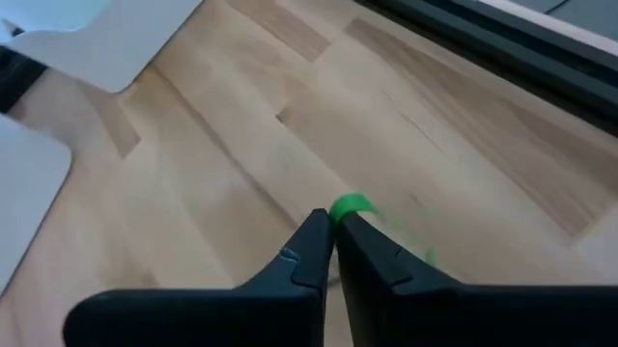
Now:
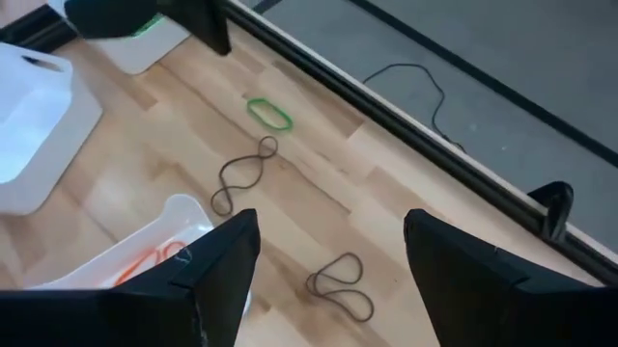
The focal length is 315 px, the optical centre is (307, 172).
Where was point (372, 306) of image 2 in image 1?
out of view
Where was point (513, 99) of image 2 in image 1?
out of view
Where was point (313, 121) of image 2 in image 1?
[452, 178]
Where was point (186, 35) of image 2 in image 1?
[194, 4]
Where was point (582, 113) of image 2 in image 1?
out of view
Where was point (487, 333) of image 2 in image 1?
on the gripper
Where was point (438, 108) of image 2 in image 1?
out of view
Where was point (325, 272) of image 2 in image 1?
out of view
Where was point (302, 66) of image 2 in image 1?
[418, 20]
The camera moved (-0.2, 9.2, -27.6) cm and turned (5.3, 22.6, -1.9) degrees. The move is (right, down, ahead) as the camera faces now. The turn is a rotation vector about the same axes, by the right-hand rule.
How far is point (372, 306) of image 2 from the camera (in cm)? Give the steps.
Match in image 1: out of view, so can't triangulate
Depth ≈ 35.1 cm
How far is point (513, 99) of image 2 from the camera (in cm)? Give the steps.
Match in image 1: out of view, so can't triangulate
Depth ≈ 150.8 cm
